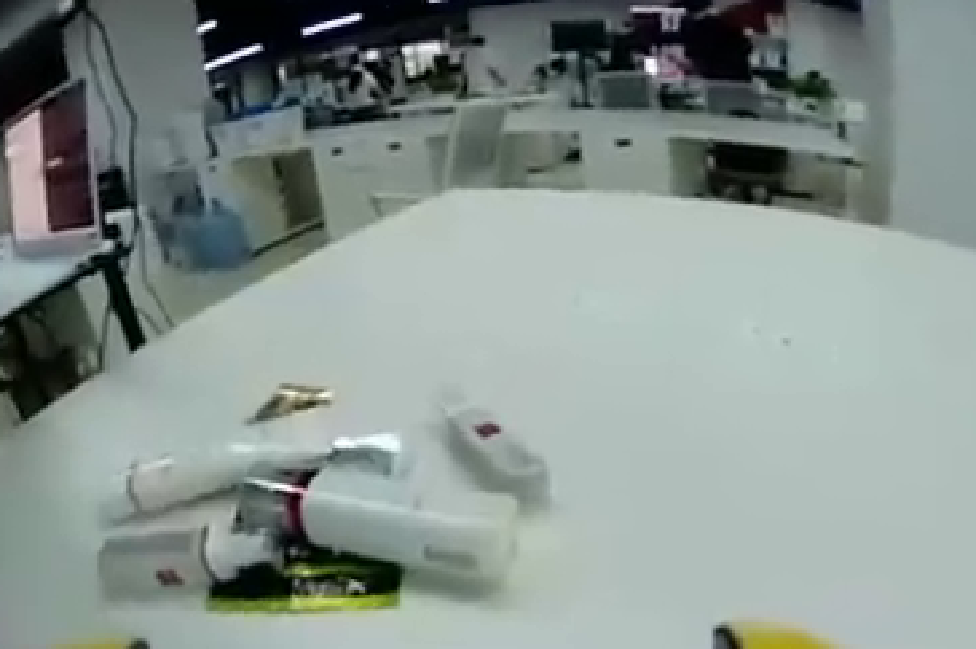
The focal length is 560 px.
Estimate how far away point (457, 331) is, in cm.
56.4
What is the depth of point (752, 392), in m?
0.40
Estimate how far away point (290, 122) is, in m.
3.35
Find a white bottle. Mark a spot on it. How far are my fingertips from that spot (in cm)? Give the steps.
Where the fingertips would meet: pixel (478, 617), depth ≈ 12.8 cm
White bottle: pixel (344, 510), depth ≈ 30.5 cm
Ahead = object depth - fingertip depth = 30.5 - 12.8 = 17.7 cm
Right of the fingertips ≈ -6.0 cm
Down from the fingertips ≈ 1.3 cm
Distance = √(ahead² + right² + down²) = √(17.7² + (-6.0)² + 1.3²) = 18.7 cm
